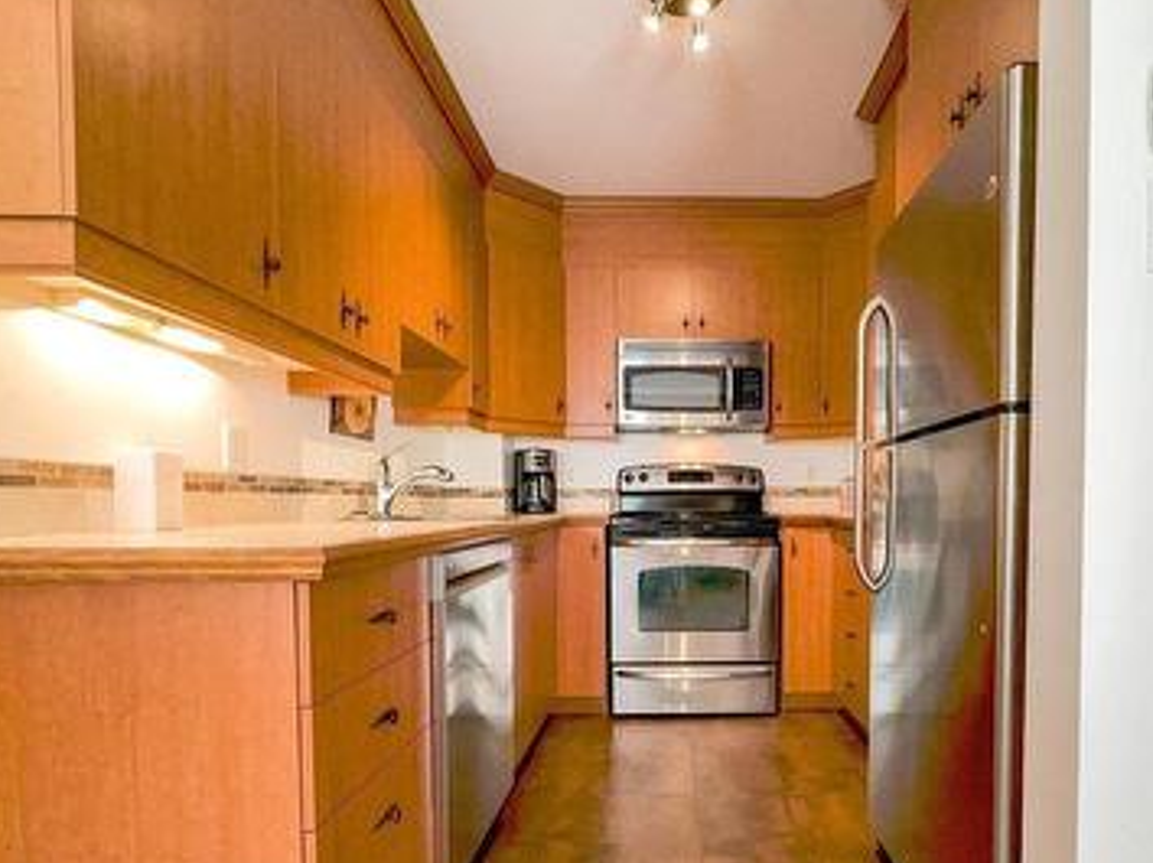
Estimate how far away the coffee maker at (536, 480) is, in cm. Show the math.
Endpoints: (533, 446), (533, 515)
Real size ≈ 32.1 cm
Size in pixels = 515 − 446 = 69 px
Focal length ≈ 760 px
Depth = focal length × real size ÷ size in pixels = 760 × 32.1 ÷ 69 = 353.6 cm
